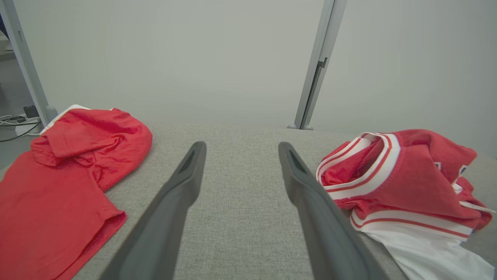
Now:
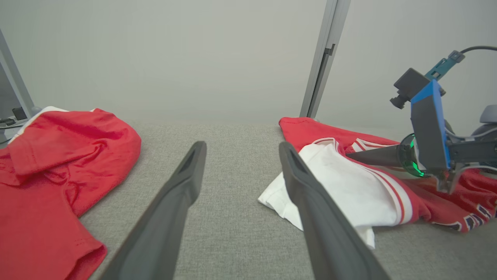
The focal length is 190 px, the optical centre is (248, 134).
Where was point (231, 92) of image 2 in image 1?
[231, 98]
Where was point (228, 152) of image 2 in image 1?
[225, 148]
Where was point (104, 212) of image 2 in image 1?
[122, 190]
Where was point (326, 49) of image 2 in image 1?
[319, 62]
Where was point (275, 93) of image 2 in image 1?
[271, 101]
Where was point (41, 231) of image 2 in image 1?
[74, 201]
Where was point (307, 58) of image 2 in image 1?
[301, 70]
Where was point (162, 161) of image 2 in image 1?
[170, 154]
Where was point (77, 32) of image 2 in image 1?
[93, 39]
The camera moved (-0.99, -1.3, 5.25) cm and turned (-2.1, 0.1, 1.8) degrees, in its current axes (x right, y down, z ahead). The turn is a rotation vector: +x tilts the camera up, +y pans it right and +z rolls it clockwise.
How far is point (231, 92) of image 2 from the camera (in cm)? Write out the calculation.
In image 1: (231, 98)
Lens distortion: small
Without the rotation = (231, 98) rotated by (2.1, -0.1, -1.8) degrees = (229, 91)
Shift in x = 229 - 231 = -2 px, too small to triangulate
Depth: about 67.0 cm
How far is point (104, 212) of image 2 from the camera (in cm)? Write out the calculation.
In image 1: (122, 190)
Lens distortion: small
Without the rotation = (122, 190) rotated by (2.1, -0.1, -1.8) degrees = (125, 186)
Shift in y = 186 - 212 = -26 px
Pixels from centre = 186 - 134 = 52 px
Depth = (focal length * move down - pixels from centre * move ahead) / shift = (190 * (-1.3) - 52 * 5.25) / (-26) = (-247 - 273) / (-26) = -520 / (-26) = 20.0 cm
